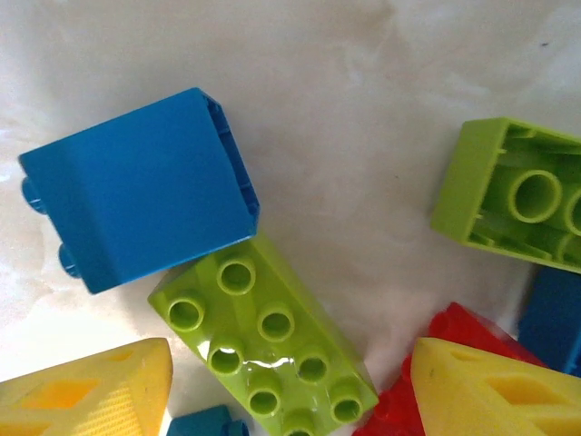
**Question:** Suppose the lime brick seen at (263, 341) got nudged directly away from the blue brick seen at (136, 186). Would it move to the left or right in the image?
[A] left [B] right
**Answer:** B

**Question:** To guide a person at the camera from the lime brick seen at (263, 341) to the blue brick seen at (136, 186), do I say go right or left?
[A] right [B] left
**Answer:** B

